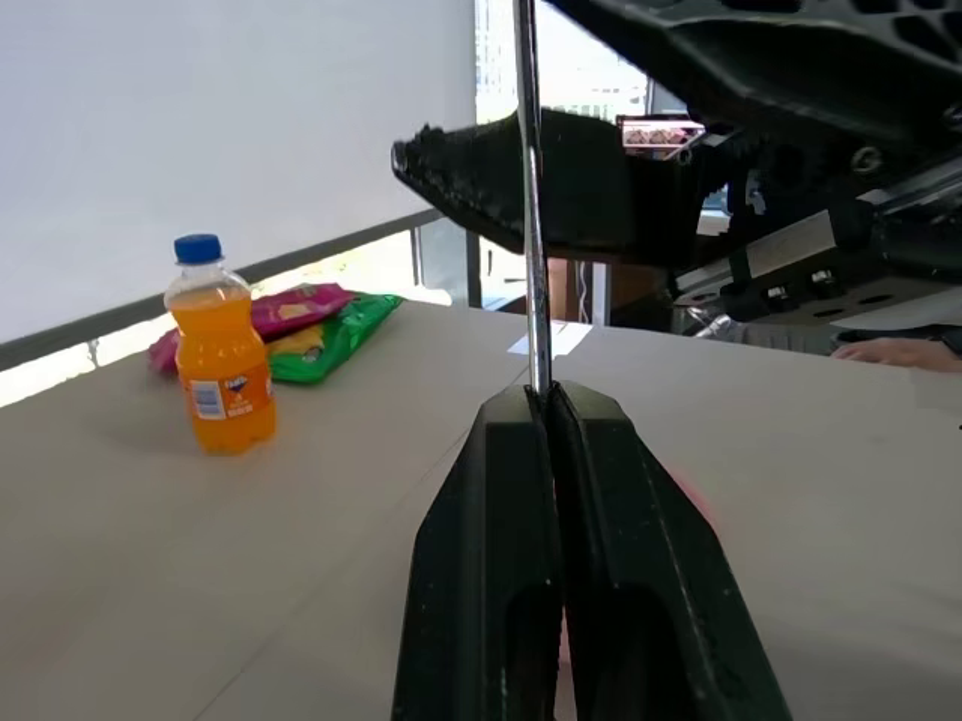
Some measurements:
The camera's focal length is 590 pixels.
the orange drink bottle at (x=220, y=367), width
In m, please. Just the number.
0.06
